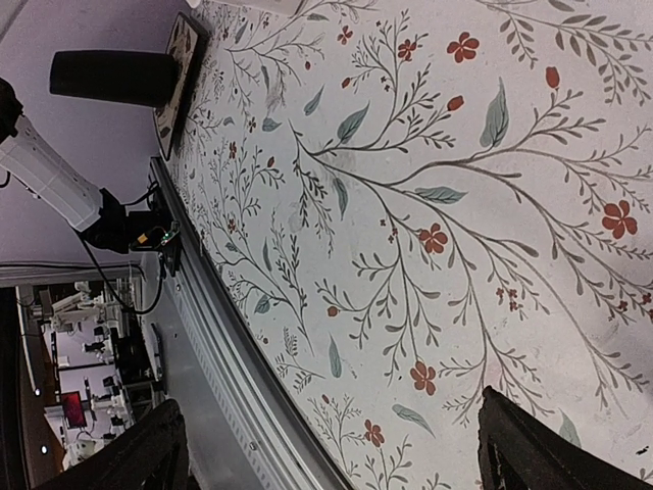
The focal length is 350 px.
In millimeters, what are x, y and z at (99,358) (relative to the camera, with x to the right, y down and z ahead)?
(-2357, 1195, 2918)

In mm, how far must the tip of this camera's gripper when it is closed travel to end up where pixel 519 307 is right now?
92

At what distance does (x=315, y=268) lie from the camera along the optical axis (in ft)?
0.78

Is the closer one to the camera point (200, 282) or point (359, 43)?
point (359, 43)

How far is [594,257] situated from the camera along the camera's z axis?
10.5cm

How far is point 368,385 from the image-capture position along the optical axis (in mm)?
203

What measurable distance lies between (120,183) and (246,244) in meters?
0.55

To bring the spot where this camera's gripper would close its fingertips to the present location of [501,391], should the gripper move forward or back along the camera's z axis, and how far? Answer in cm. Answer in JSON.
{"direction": "forward", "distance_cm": 4.2}

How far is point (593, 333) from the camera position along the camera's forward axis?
0.343 feet

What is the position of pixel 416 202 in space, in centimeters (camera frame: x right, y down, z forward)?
(4.5, -2.0, 17.1)

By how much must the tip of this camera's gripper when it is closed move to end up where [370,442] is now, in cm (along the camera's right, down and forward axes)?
(2.7, 7.9, 11.0)

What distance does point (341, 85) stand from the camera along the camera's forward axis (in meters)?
0.21

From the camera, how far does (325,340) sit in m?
0.23

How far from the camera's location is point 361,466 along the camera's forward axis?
210 mm

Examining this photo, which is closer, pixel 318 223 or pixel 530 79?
pixel 530 79

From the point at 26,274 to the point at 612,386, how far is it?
1.00 meters

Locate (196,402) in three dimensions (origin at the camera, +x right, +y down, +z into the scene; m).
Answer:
(-0.222, 0.269, 0.516)

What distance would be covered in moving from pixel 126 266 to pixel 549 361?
0.93 meters

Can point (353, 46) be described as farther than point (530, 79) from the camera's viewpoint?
Yes

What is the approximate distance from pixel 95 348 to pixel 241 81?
12.182 feet

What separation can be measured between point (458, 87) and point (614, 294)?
11.4 centimetres

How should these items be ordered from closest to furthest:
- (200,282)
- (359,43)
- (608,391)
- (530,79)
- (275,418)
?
(608,391)
(530,79)
(359,43)
(275,418)
(200,282)

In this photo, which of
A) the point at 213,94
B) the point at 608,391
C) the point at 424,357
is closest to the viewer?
the point at 608,391

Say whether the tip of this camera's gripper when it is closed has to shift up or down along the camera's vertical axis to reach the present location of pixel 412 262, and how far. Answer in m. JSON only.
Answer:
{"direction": "up", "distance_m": 0.042}

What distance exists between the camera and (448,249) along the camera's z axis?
0.16 m

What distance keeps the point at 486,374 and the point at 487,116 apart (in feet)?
0.38

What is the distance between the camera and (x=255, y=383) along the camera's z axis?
1.069 ft
